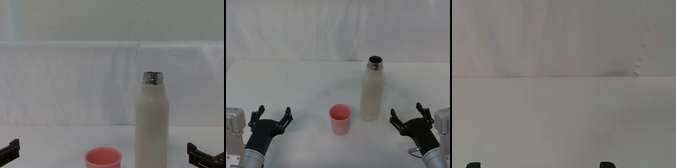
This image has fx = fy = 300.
Q1. How much farther away does point <658, 52> sit than point <669, 137>?
[A] 4 inches [B] 2 inches [C] 3 inches [D] 7 inches
A1. D

Q2. How much farther away does point <522, 25> sit than point <639, 130>?
[A] 6 inches [B] 3 inches
A2. B

Q3. How much farther away does point <667, 73> sit than point <596, 116>?
[A] 7 inches [B] 17 inches [C] 11 inches
A3. A

Q4. I'm wondering how far point <596, 116> is from point <669, 137>.
[A] 3 inches [B] 4 inches
A4. B

Q5. depth of point <540, 96>
[A] 44 inches [B] 15 inches [C] 30 inches [D] 21 inches
A5. D

Q6. Please determine how far apart point <522, 25> and point <667, 73> are.
[A] 13 inches [B] 2 inches [C] 7 inches [D] 4 inches
A6. A

